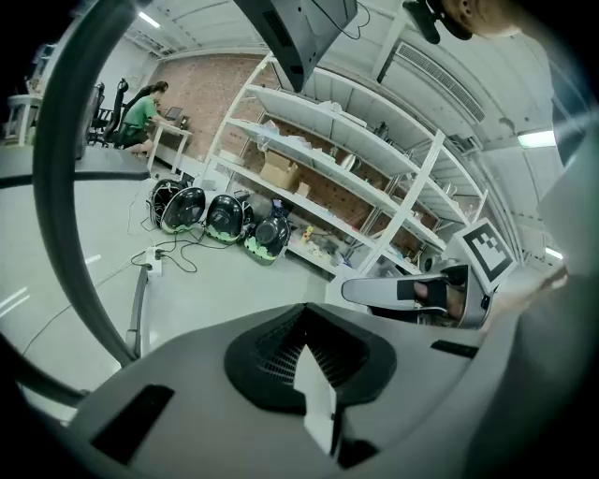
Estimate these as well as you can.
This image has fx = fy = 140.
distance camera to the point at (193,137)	5.9 ft
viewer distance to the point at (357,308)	2.7 ft
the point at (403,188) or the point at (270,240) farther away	the point at (403,188)
